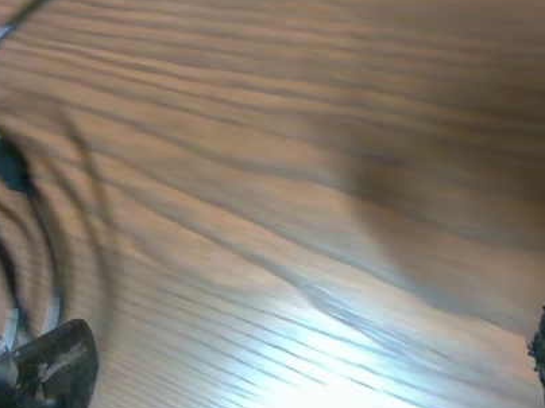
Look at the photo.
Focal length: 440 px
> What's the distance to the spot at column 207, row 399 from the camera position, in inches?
7.4 inches.
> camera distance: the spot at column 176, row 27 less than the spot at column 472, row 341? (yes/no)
No.
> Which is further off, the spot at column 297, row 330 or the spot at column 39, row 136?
The spot at column 39, row 136.
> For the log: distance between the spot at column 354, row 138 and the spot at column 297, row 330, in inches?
3.0 inches.
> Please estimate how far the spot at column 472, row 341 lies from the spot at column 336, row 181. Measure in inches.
2.9 inches.
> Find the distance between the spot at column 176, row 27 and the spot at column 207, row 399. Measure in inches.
6.5 inches.
